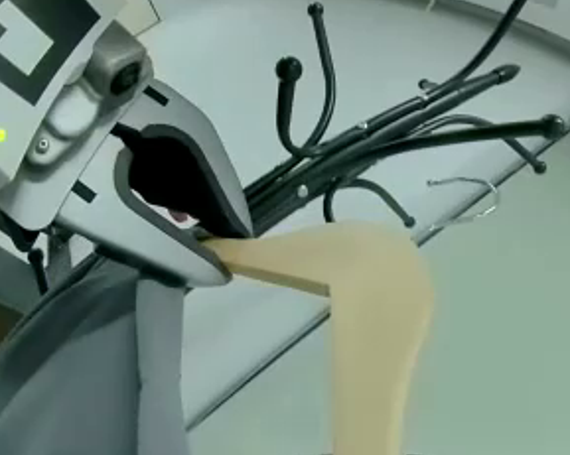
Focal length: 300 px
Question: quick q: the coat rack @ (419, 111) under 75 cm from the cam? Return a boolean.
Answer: true

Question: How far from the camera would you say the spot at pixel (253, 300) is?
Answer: 67.8 cm

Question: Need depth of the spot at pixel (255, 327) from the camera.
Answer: 71.5 cm

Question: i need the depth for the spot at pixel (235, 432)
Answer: 65.4 cm

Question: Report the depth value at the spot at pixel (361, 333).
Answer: 10.6 cm

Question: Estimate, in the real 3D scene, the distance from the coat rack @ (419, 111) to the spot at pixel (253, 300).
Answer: 50.9 cm

